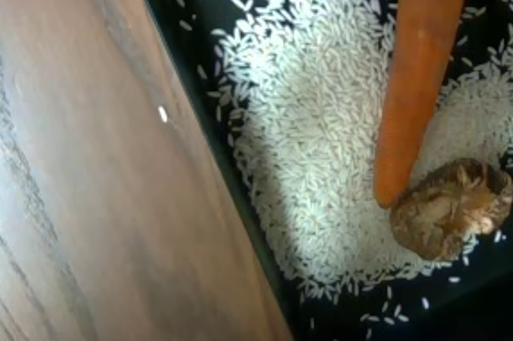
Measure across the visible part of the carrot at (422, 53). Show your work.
Physical span ≈ 2.3 cm
Edge pixels: (394, 47), (447, 59)
Apparent span = √((447 − 394)² + (59 − 47)²) = 54 px
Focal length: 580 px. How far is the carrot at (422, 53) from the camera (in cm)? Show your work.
Depth = focal length × physical span ÷ apparent span = 580 × 2.3 ÷ 54 = 24.7 cm
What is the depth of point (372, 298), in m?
0.303
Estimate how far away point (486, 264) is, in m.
0.320
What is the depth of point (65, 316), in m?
0.261
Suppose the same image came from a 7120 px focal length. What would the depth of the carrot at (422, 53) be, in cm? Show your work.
Depth = focal length × physical span ÷ apparent span = 7120 × 2.3 ÷ 54 = 303.3 cm
